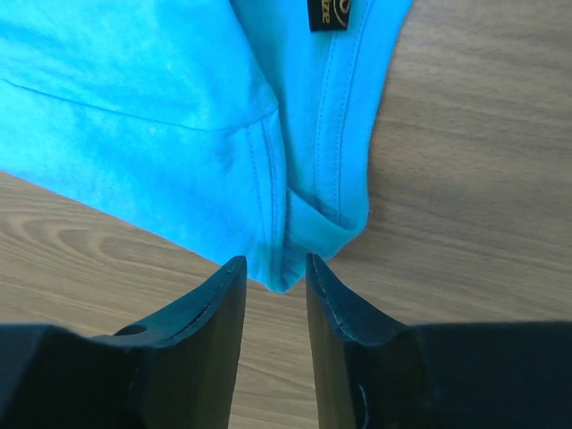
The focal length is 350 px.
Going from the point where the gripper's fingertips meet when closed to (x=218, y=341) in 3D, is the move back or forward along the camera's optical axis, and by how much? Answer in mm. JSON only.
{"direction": "back", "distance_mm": 58}

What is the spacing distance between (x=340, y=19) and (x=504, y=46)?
0.06 metres

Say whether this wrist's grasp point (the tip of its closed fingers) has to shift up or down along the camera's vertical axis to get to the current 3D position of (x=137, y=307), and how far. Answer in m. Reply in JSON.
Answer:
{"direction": "down", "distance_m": 0.033}

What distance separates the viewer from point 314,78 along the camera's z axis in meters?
0.14

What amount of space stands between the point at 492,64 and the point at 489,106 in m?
0.01

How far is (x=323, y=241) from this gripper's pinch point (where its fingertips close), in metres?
0.03

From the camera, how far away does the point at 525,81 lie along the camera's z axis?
127mm

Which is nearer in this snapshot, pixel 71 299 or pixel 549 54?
pixel 549 54

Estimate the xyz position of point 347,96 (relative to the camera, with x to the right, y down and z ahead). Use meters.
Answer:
(0.023, -0.047, 0.138)

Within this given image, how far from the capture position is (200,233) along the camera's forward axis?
17.2 centimetres

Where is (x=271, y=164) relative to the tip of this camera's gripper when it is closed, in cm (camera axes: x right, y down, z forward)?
(-0.2, -4.2, 0.4)

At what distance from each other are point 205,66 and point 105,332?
0.17 meters

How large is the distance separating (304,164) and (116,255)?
0.372ft

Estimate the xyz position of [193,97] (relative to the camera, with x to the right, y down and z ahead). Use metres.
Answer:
(-0.039, -0.050, 0.146)

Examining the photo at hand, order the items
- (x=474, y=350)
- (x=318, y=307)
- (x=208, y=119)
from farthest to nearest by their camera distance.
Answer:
(x=208, y=119)
(x=318, y=307)
(x=474, y=350)

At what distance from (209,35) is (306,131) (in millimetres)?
52

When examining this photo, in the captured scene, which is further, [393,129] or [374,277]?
[374,277]

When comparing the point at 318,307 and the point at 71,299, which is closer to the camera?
the point at 318,307

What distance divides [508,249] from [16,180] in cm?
23.9

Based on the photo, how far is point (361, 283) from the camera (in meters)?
0.17

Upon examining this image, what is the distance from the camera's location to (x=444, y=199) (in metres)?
0.15

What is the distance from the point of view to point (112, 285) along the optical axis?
0.20m

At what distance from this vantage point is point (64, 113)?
165 millimetres

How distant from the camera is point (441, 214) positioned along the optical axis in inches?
6.04

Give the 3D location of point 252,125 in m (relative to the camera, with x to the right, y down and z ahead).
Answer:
(-0.015, -0.038, 0.148)

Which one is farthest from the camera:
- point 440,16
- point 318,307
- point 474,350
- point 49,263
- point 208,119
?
point 49,263

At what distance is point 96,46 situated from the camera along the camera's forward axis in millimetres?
145
